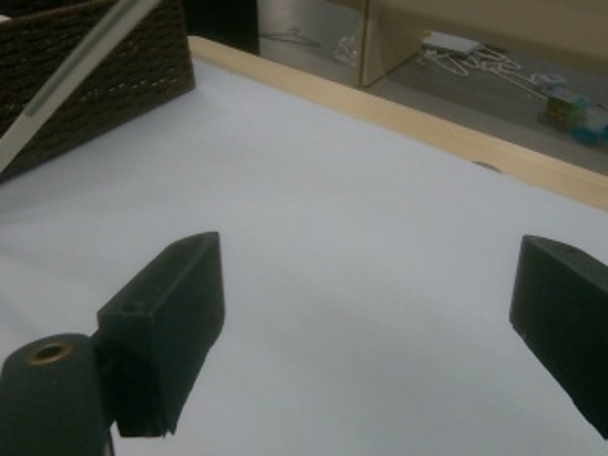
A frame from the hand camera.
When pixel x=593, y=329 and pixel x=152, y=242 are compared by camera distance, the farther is pixel x=152, y=242.
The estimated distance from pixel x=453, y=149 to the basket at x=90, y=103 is 15.4 inches.
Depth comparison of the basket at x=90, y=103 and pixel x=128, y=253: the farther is the basket at x=90, y=103.
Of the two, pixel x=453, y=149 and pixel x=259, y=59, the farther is pixel x=259, y=59.
